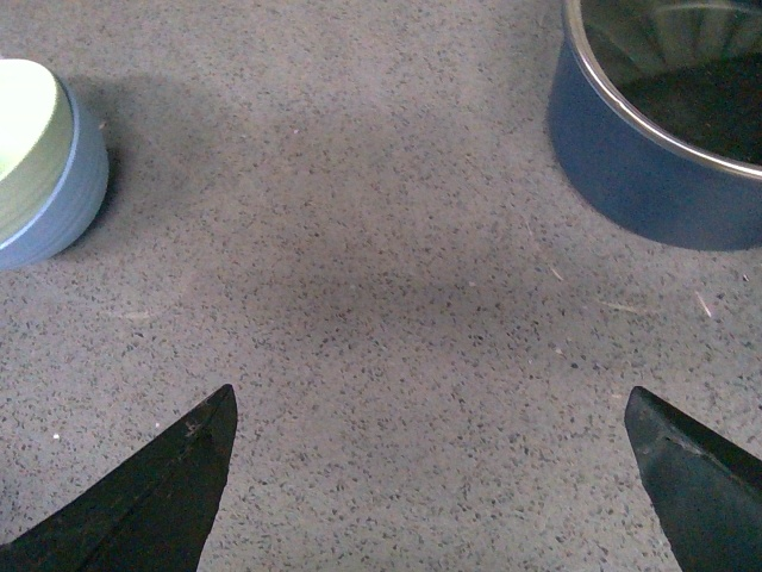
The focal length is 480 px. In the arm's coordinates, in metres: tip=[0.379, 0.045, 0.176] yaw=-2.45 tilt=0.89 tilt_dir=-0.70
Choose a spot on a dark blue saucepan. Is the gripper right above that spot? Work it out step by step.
Dark blue saucepan: at (662, 136)
Spot straight below the gripper: (458, 435)
Gap right in the image ~ 0.084 m
Gap up in the image ~ 0.101 m
Image right, in the arm's axes = (cos(yaw), sin(yaw)) = (cos(-2.45), sin(-2.45)) = (-0.770, -0.638)
Image up, in the arm's axes = (-sin(yaw), cos(yaw)) = (0.638, -0.770)
Move = gap right * image right + gap up * image up = 0.084 * (-0.770, -0.638) + 0.101 * (0.638, -0.770) = (0.000, -0.131) m
Goal = tip + move = (0.379, 0.045) + (0.000, -0.131) = (0.379, -0.086) m
Length of the move = sqrt(0.000**2 + (-0.131)**2) = 0.131 m
Lined up (within 0.02 m)? 0.131 >= 0.02, so no
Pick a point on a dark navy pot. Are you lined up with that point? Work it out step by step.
Dark navy pot: at (673, 191)
Spot straight below the gripper: (458, 435)
Gap right in the image ~ 0.097 m
Gap up in the image ~ 0.095 m
Image right, in the arm's axes = (cos(yaw), sin(yaw)) = (cos(-2.45), sin(-2.45)) = (-0.770, -0.638)
Image up, in the arm's axes = (-sin(yaw), cos(yaw)) = (0.638, -0.770)
Move = gap right * image right + gap up * image up = 0.097 * (-0.770, -0.638) + 0.095 * (0.638, -0.770) = (-0.014, -0.135) m
Goal = tip + move = (0.379, 0.045) + (-0.014, -0.135) = (0.365, -0.090) m
Length of the move = sqrt((-0.014)**2 + (-0.135)**2) = 0.136 m
Lined up (within 0.02 m)? 0.136 >= 0.02, so no
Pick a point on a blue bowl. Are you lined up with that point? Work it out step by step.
Blue bowl: at (67, 213)
Spot straight below the gripper: (458, 435)
Gap right in the image ~ -0.215 m
Gap up in the image ~ 0.118 m
Image right, in the arm's axes = (cos(yaw), sin(yaw)) = (cos(-2.45), sin(-2.45)) = (-0.770, -0.638)
Image up, in the arm's axes = (-sin(yaw), cos(yaw)) = (0.638, -0.770)
Move = gap right * image right + gap up * image up = -0.215 * (-0.770, -0.638) + 0.118 * (0.638, -0.770) = (0.241, 0.046) m
Goal = tip + move = (0.379, 0.045) + (0.241, 0.046) = (0.620, 0.091) m
Length of the move = sqrt(0.241**2 + 0.046**2) = 0.245 m
Lined up (within 0.02 m)? 0.245 >= 0.02, so no
